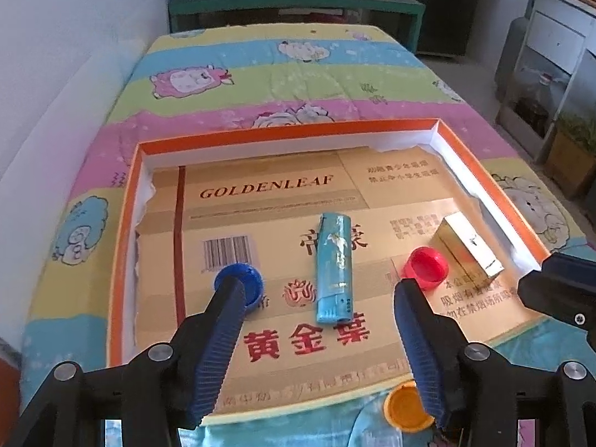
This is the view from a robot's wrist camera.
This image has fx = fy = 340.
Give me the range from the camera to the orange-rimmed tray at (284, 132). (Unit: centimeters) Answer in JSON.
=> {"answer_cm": 30.7}
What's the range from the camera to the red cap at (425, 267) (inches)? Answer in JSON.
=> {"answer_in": 9.3}
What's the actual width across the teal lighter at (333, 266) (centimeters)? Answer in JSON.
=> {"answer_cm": 2.4}
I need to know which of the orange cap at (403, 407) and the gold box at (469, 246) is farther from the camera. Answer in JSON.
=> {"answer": "gold box"}
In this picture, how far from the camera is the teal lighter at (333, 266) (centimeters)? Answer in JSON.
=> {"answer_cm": 22.0}
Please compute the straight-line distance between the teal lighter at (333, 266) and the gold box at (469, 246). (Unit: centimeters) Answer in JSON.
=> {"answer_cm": 10.5}
